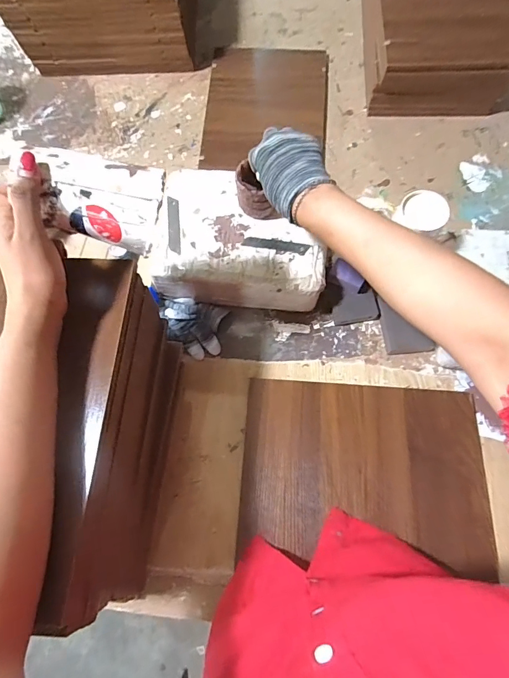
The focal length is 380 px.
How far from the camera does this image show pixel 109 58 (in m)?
0.79

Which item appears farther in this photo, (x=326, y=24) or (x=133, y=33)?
(x=326, y=24)

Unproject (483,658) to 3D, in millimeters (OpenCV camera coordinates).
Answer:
(124, 174, 208)

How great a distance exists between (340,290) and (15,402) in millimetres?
483

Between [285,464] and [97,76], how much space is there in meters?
0.89

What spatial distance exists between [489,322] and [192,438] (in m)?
0.42

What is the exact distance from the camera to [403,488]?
52.6 cm

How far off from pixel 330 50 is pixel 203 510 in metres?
0.93

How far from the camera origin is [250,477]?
53.6 centimetres

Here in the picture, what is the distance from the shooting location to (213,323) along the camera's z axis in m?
0.63

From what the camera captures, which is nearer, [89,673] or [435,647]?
[435,647]

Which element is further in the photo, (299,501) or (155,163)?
(155,163)

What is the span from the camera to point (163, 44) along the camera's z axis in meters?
0.74

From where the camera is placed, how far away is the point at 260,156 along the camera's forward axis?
0.45 m

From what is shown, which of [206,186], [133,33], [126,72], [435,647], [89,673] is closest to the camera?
[435,647]

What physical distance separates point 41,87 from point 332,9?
0.66 meters

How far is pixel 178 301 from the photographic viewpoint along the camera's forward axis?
0.62 m

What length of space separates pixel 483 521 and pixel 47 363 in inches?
22.11

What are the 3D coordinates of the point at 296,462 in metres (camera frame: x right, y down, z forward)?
(0.060, 0.175, 0.543)

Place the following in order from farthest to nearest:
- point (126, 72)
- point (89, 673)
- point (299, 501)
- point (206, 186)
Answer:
point (89, 673) > point (126, 72) > point (206, 186) > point (299, 501)

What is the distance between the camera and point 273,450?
0.55m

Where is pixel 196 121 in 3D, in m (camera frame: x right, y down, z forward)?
(-0.118, -0.444, 0.783)

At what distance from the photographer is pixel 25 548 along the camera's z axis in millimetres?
267
